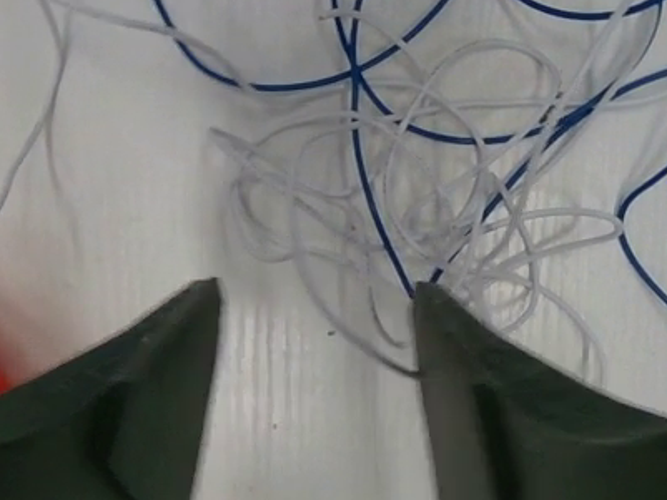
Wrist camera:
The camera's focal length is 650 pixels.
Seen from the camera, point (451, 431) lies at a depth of 9 cm.
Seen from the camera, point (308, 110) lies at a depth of 18 cm.
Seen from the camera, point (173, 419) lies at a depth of 11 cm.
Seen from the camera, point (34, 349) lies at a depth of 20 cm.
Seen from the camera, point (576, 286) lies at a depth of 20 cm.
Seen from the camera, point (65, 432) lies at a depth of 7 cm.
